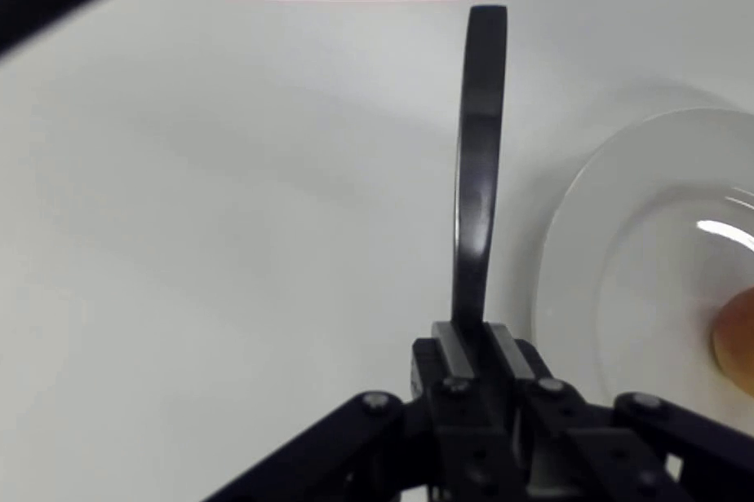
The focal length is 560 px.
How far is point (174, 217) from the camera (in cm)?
24.3
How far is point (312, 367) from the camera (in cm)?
24.8
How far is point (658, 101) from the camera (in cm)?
32.7
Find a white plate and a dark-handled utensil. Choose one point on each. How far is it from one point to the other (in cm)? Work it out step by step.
White plate: pixel (573, 270), depth: about 26.7 cm
Dark-handled utensil: pixel (478, 162), depth: about 14.9 cm
Gap in the image plane: about 7.4 cm
Depth gap = 26.7 - 14.9 = 11.8 cm
Distance = sqrt(gap in the image plane^2 + depth gap^2) = sqrt(7.4^2 + 11.8^2) = 13.9 cm
